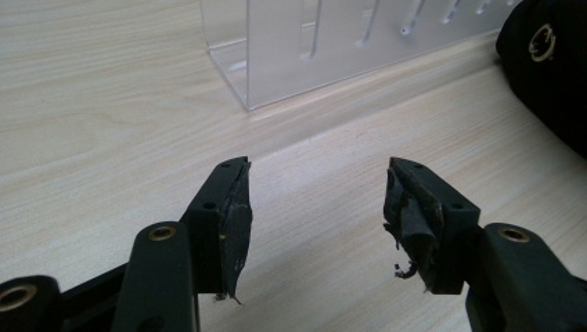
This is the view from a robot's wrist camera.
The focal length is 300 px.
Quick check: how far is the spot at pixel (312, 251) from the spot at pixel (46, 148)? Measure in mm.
I'd say 146 mm.
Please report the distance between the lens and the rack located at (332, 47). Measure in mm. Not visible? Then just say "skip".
174 mm or so.
